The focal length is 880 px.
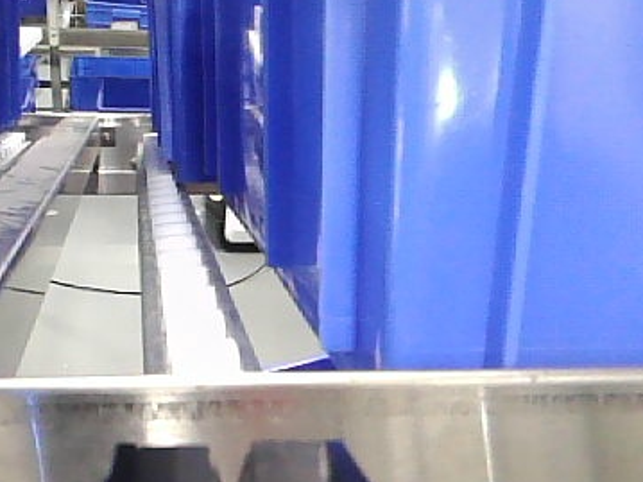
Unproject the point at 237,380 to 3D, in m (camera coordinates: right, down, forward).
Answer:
(-0.022, 0.037, 0.229)

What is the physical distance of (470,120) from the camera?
20.6cm

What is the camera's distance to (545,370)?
232 mm

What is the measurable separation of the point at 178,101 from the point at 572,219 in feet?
1.509

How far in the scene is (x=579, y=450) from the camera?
238mm

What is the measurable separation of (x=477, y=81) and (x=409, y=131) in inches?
0.72

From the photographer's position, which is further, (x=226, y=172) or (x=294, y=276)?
(x=226, y=172)

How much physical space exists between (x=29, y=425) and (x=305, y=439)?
0.226 feet

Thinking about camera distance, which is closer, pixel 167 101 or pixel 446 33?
pixel 446 33

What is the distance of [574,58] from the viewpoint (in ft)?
0.674

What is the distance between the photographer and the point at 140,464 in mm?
99

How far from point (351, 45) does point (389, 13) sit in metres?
0.023

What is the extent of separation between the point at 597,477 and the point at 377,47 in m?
0.123

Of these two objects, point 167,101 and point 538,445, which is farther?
point 167,101

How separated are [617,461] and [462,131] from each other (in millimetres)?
98

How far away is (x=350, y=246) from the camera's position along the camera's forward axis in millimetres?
234

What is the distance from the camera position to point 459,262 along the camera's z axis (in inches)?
8.43

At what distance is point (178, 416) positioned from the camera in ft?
0.714

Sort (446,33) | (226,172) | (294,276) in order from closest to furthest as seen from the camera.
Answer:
(446,33), (294,276), (226,172)

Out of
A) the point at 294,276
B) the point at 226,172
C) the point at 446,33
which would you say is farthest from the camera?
the point at 226,172

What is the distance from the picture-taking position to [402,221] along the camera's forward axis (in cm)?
20.9

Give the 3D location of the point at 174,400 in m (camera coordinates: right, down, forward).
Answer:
(-0.037, 0.040, 0.218)

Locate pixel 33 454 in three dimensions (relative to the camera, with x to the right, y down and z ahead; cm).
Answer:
(-6.8, 5.0, 20.2)
